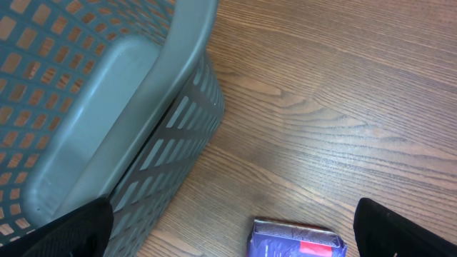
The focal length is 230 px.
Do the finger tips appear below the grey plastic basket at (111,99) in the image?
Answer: yes
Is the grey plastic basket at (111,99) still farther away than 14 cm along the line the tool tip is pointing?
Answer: yes
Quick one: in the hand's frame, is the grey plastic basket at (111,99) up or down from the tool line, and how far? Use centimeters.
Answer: down: 5.7 cm
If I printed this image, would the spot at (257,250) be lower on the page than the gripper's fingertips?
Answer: yes
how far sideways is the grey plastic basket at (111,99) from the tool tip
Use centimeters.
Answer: left: 20.4 cm
